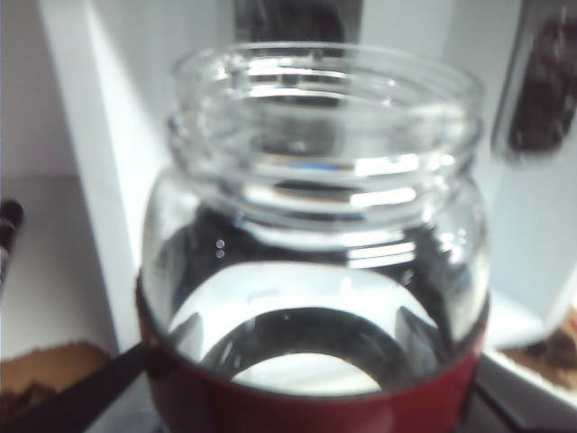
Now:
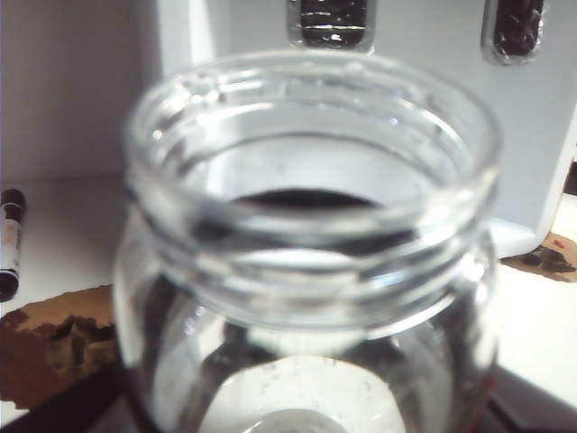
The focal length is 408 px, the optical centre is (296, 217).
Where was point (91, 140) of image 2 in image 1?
hidden
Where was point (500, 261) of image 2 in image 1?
[498, 345]
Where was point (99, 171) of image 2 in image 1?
hidden
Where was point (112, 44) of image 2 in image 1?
hidden
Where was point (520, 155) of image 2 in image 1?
[538, 241]
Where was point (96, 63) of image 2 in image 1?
hidden
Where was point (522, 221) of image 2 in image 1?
[530, 308]
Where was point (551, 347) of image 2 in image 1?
out of view
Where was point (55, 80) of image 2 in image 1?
hidden
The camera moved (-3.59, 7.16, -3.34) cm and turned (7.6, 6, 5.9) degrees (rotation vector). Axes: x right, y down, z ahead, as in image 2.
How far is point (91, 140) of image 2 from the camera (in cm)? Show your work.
Same point in image 1: hidden, so can't triangulate
Depth by eye ≈ 41.6 cm
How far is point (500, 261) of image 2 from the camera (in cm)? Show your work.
Same point in image 1: (498, 345)
Lens distortion: small
Corrected for the turn = (498, 345) rotated by (-7.6, -6, -5.9) degrees = (470, 380)
Parallax in y = 380 − 261 = 119 px
Pixels from centre = 380 − 217 = 163 px
Depth = (focal length × move down − pixels from centre × move ahead) / parallax = (408 × 7.16 − 163 × (-3.34)) / 119 = (2921.28 − (-544.42)) / 119 = 3465.7 / 119 = 29.1 cm
